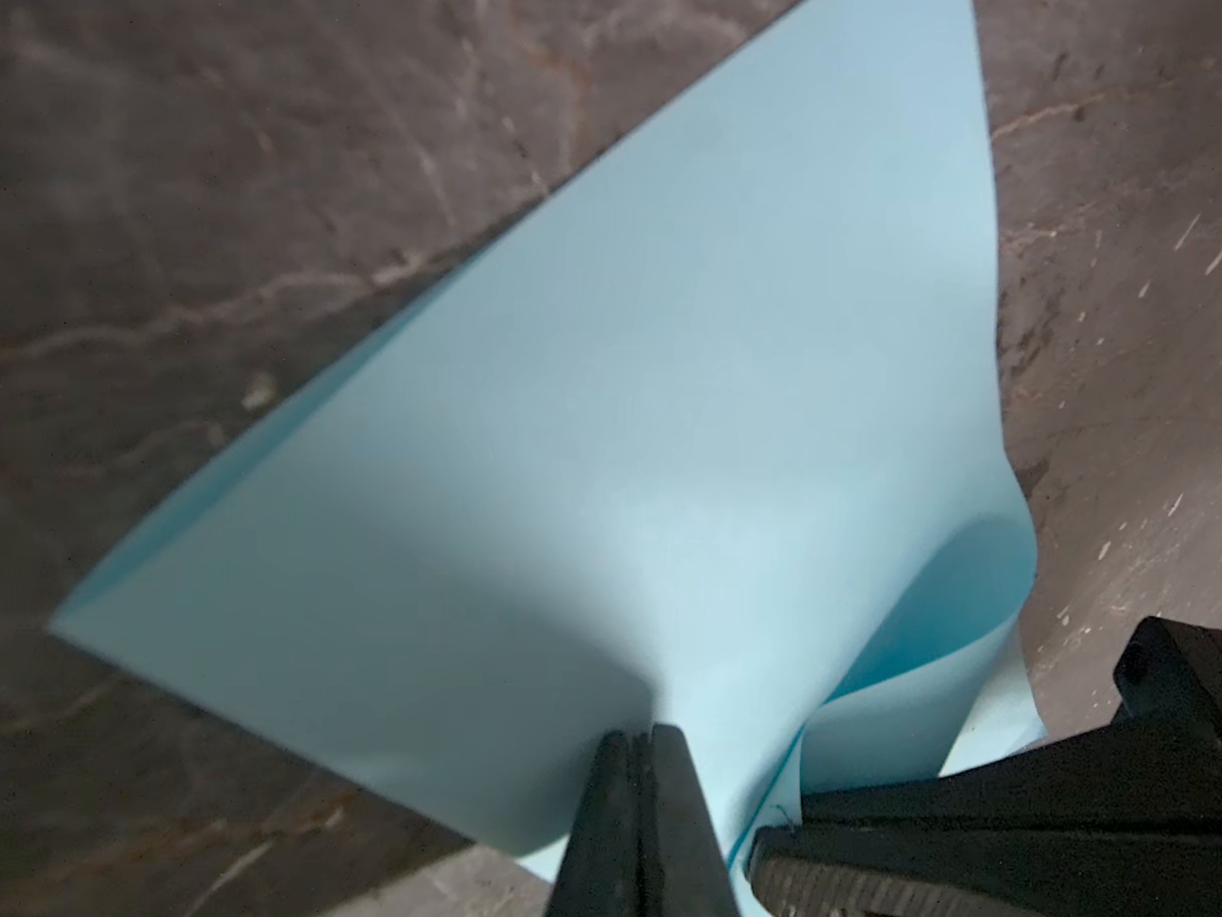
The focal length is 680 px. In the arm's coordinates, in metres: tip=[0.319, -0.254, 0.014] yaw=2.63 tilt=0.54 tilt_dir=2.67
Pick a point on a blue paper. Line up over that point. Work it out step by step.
Blue paper: pixel (646, 485)
Spot straight below the gripper: (622, 759)
Gap right in the image ≈ 0.002 m
Gap up in the image ≈ 0.044 m
Image right, in the arm's axes = (cos(yaw), sin(yaw)) = (cos(2.63), sin(2.63)) = (-0.872, 0.490)
Image up, in the arm's axes = (-sin(yaw), cos(yaw)) = (-0.490, -0.872)
Move = gap right · image right + gap up · image up = 0.002 · (-0.872, 0.490) + 0.044 · (-0.490, -0.872) = (-0.023, -0.037) m
New position = tip + move = (0.319, -0.254) + (-0.023, -0.037) = (0.296, -0.291) m
Distance to move = √((-0.023)² + (-0.037)²) = 0.044 m
Lined up already (within 0.02 m)? 0.044 ≥ 0.02, so no
